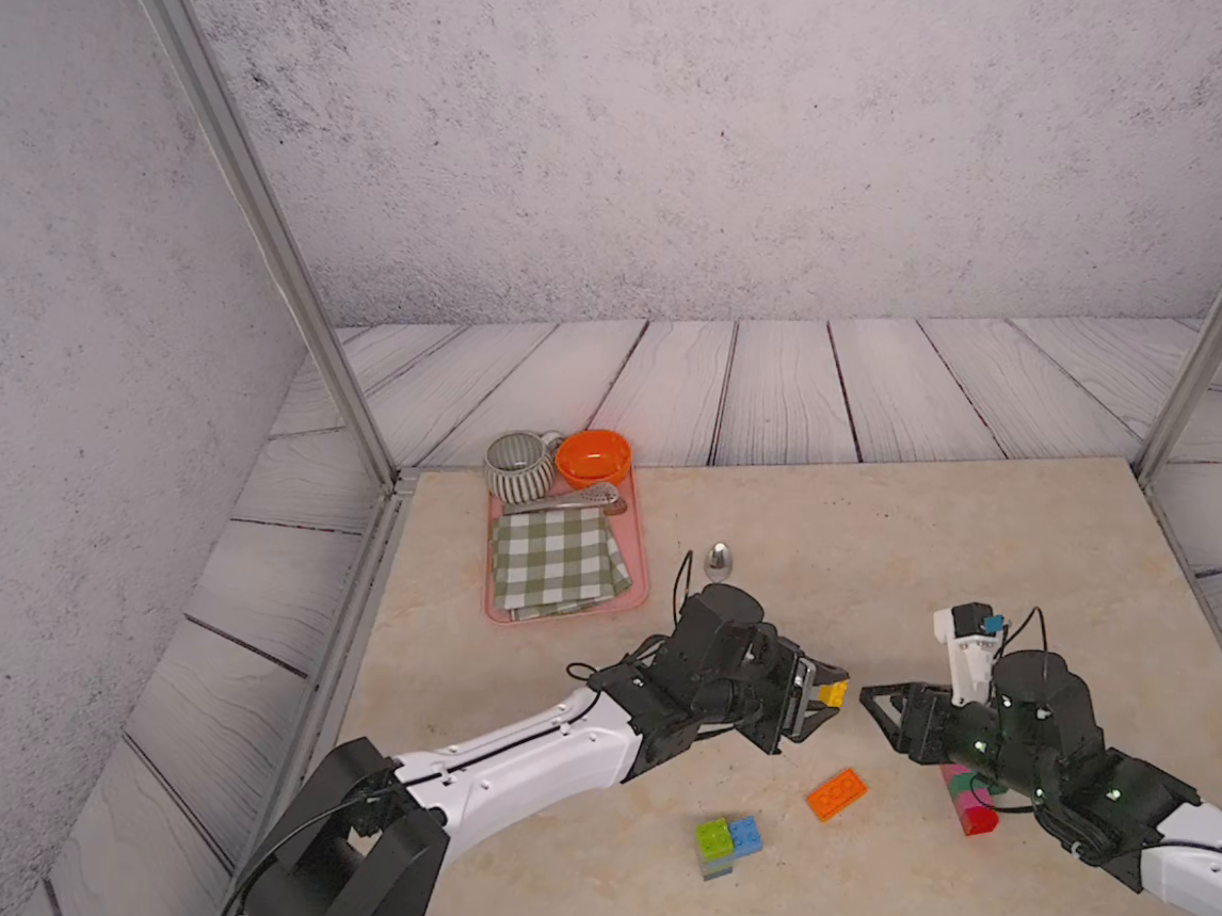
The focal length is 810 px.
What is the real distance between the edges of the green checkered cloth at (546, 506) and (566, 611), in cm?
17.0
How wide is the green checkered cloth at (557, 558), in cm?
18.1
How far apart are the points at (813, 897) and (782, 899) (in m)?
0.032
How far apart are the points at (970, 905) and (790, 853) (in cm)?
19.1
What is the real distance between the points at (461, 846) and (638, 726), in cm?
15.4
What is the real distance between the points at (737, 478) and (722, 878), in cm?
59.0
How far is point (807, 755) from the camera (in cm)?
94.0
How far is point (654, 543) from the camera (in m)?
1.148
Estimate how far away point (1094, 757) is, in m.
0.621
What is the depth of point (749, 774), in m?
0.922
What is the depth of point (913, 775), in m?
0.922
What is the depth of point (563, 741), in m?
0.555
